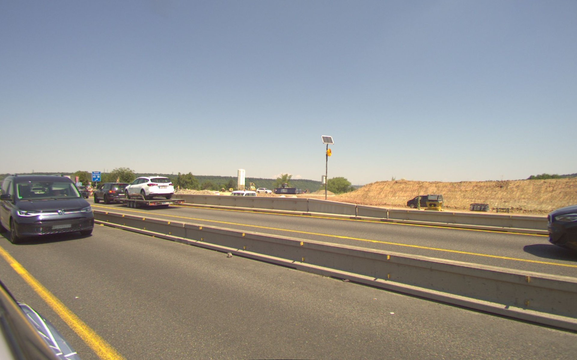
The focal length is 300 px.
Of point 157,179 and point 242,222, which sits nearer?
point 242,222

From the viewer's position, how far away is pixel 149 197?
58.5 ft

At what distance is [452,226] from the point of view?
9854mm

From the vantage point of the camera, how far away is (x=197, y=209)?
1821 cm

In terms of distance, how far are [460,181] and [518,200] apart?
986 cm

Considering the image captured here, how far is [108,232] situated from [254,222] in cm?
495

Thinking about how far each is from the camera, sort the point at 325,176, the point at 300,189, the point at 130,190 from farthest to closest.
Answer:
the point at 300,189 > the point at 130,190 > the point at 325,176

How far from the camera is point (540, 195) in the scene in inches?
1595

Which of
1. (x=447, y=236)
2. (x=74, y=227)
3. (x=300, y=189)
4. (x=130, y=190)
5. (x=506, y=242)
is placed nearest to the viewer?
(x=506, y=242)

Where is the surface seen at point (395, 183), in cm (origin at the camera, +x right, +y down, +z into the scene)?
(2157, 91, 5826)

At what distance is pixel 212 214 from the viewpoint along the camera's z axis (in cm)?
1521

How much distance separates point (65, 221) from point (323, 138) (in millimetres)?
10336

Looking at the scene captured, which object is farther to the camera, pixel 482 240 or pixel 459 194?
pixel 459 194

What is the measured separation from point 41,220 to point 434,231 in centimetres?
1145

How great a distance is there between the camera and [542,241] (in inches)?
282

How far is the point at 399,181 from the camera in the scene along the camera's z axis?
5805 cm

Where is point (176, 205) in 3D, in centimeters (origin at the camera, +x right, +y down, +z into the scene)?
(-634, 151, 1764)

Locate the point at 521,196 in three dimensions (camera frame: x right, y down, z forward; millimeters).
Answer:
(33277, 2351, 41997)

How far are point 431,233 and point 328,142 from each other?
6667mm

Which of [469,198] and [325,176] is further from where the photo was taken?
[469,198]

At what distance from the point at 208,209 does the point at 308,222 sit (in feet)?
29.5

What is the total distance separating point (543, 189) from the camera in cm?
4123

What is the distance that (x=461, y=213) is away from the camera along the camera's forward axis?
969 centimetres
